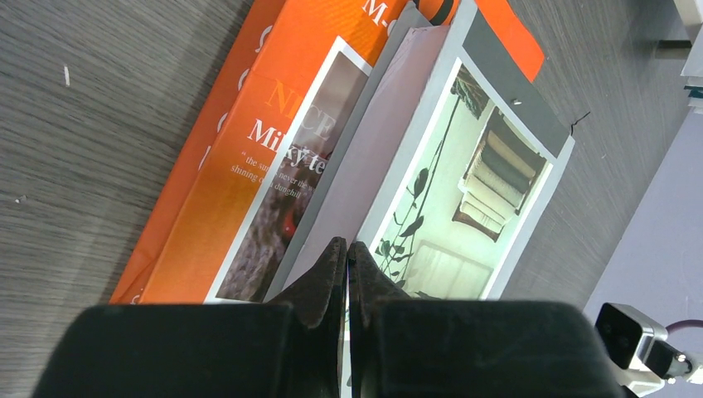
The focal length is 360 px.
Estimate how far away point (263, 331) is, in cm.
3.3
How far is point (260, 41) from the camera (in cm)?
13.9
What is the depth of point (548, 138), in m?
0.22
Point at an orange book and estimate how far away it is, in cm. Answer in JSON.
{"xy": [238, 191], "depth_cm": 15.2}
